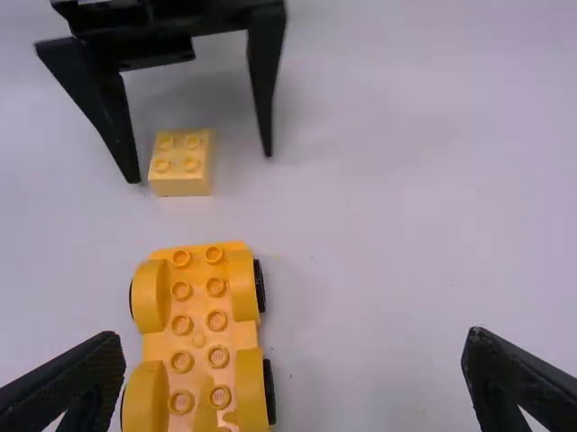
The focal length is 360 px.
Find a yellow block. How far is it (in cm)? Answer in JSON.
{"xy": [178, 171], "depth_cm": 20.4}
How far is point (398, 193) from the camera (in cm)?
21.9
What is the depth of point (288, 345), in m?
0.18
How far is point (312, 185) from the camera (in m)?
0.22
